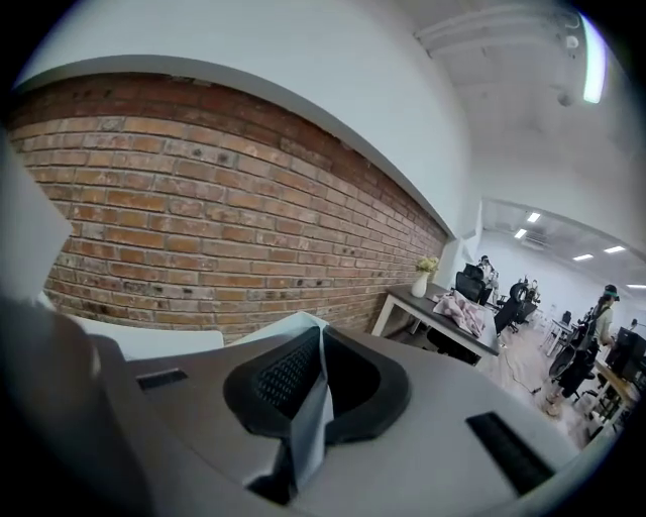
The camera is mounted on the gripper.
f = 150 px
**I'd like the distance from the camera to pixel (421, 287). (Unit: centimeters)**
Maybe 99.8 centimeters.

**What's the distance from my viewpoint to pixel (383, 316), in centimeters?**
It's about 107.5 centimeters away.

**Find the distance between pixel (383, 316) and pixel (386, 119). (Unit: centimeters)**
Estimated: 121.4 centimeters.

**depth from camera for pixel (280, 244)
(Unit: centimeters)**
The depth is 57.9 centimeters.

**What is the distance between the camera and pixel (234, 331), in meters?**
0.567 meters from the camera.

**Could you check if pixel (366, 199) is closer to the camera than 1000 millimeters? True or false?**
true

